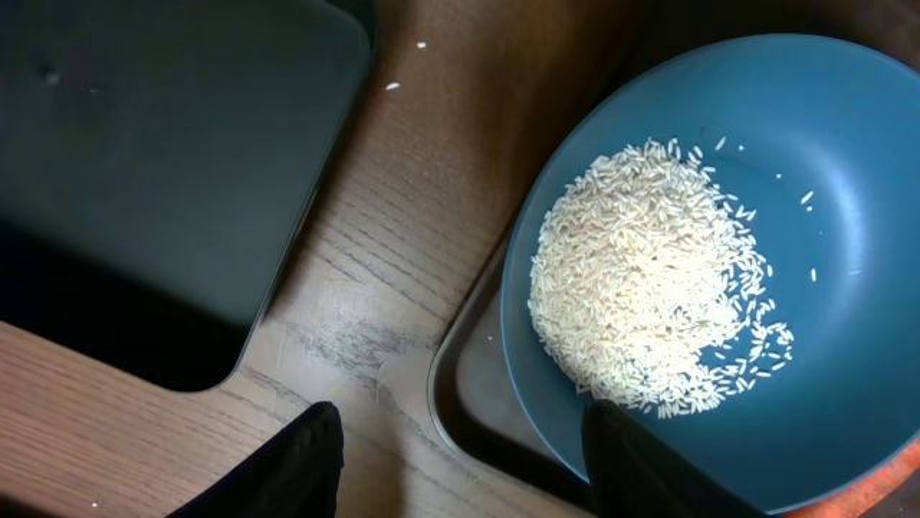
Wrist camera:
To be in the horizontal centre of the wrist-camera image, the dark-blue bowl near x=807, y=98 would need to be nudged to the left.
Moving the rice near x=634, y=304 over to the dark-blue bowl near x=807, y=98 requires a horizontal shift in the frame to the right.
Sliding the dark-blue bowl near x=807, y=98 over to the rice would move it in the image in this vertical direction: down.
